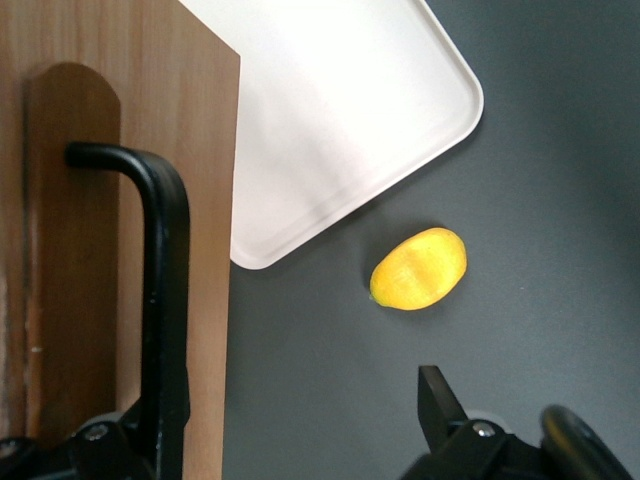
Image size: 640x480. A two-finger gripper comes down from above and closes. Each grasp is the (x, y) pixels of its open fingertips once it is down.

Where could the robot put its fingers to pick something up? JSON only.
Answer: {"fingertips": [[389, 235], [445, 302]]}

